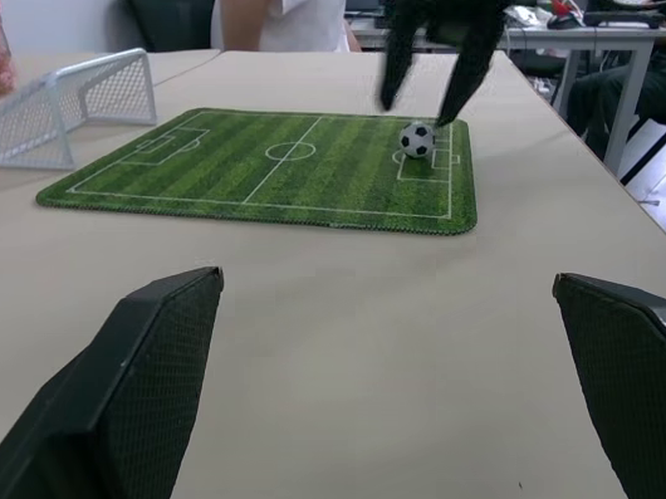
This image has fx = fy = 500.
> Work out how far the point at (x=368, y=147) is from the camera's viewpoint.
about 33.8 cm
> Which one is more distant from the lens: the point at (x=370, y=326) or the point at (x=515, y=3)?
the point at (x=515, y=3)
> Camera-to-point at (x=435, y=391) range?
about 14.6 cm
> Give me the direct distance from the point at (x=360, y=141) to the point at (x=239, y=5).
about 76.1 cm
> As seen in the photo, which lies farther from the camera: the point at (x=360, y=141) or the point at (x=81, y=99)?
the point at (x=81, y=99)
> From where this photo was taken, how far away is the point at (x=239, y=5)?
about 96.8 cm
> What's the as-the-crow-flies distance from the point at (x=368, y=147) to the point at (x=435, y=391)?
about 22.2 cm
